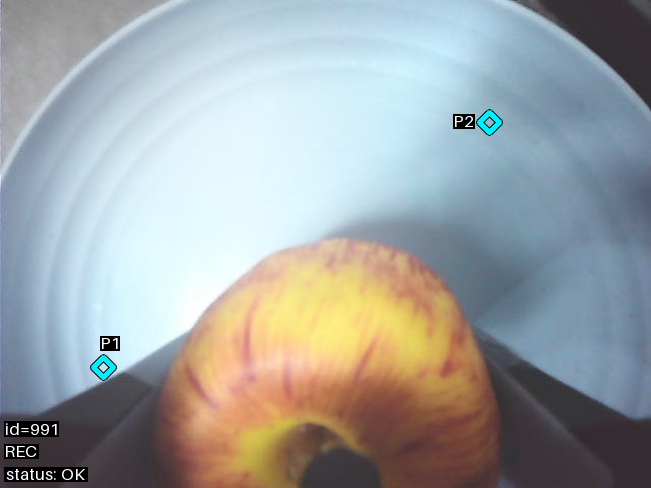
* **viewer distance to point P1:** 0.14 metres.
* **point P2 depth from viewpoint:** 0.13 metres.
